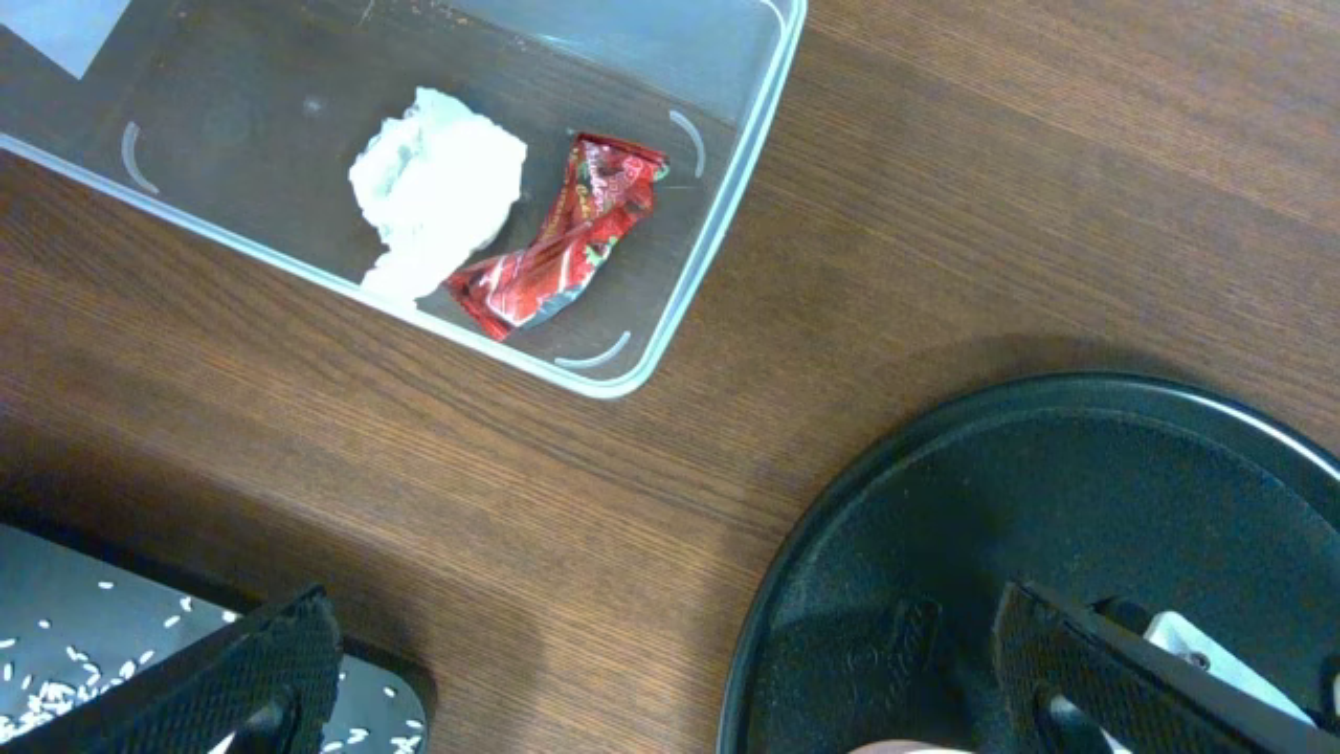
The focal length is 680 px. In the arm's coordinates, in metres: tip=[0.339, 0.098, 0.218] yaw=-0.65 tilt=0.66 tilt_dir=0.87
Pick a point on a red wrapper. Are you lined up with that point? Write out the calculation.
Red wrapper: at (514, 290)
Spot straight below the gripper: (646, 547)
Error right in the picture ≈ -0.061 m
Error up in the picture ≈ 0.111 m
Picture right, in the arm's axes = (cos(yaw), sin(yaw)) = (cos(-0.65), sin(-0.65)) = (0.796, -0.605)
Picture up, in the arm's axes = (-sin(yaw), cos(yaw)) = (0.605, 0.796)
Move = error right × picture right + error up × picture up = -0.061 × (0.796, -0.605) + 0.111 × (0.605, 0.796) = (0.019, 0.125) m
Goal = tip + move = (0.339, 0.098) + (0.019, 0.125) = (0.358, 0.223) m
Distance to move = √(0.019² + 0.125²) = 0.126 m
Lined up (within 0.02 m)? 0.126 ≥ 0.02, so no
